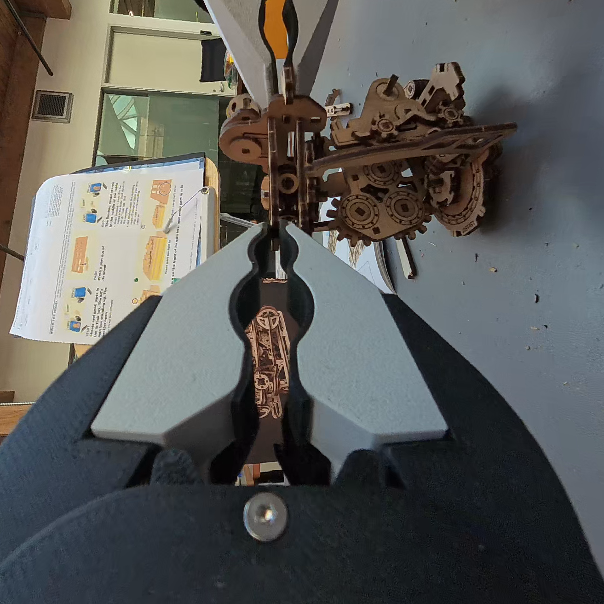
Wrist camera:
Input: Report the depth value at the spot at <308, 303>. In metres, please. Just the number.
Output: 0.096
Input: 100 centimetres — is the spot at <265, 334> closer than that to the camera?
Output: yes
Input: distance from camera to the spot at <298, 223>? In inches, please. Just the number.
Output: 5.8
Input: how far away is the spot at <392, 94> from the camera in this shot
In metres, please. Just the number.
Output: 0.151
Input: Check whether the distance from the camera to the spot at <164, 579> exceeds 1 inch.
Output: yes
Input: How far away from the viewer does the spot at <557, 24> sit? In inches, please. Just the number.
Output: 5.0
